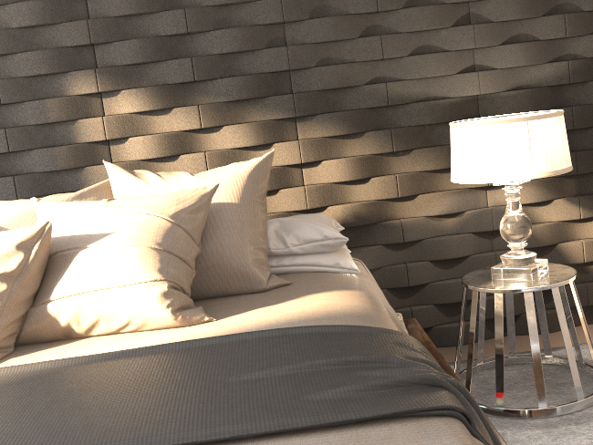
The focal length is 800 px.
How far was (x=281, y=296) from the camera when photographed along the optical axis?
266cm

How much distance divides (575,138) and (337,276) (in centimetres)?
134

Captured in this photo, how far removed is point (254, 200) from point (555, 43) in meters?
1.56

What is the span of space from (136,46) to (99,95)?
0.26 meters

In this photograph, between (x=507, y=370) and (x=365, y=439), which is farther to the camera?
(x=507, y=370)

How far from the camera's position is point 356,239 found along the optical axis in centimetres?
352

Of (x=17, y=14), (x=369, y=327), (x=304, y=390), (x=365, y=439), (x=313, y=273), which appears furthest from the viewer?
(x=17, y=14)

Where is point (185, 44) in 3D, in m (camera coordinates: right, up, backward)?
(-0.46, 0.75, -3.39)

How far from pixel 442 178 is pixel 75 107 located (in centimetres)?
159

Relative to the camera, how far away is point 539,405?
293 centimetres

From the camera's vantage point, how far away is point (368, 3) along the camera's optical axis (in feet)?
11.0

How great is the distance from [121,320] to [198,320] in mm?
226

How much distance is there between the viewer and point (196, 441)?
5.18ft

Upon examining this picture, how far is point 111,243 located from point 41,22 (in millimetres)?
1308

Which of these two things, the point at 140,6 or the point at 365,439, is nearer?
the point at 365,439

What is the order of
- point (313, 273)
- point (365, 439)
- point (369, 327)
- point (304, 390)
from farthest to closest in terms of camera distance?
point (313, 273), point (369, 327), point (304, 390), point (365, 439)

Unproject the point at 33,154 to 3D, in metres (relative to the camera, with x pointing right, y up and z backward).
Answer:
(-1.10, 0.29, -3.41)

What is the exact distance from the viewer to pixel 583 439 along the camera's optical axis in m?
2.71

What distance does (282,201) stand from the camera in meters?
3.47

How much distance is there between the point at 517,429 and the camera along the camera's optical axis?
2857mm

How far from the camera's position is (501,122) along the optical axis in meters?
2.86

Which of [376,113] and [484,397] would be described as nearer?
[484,397]

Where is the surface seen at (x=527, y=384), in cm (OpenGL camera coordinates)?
(95, -67, -327)
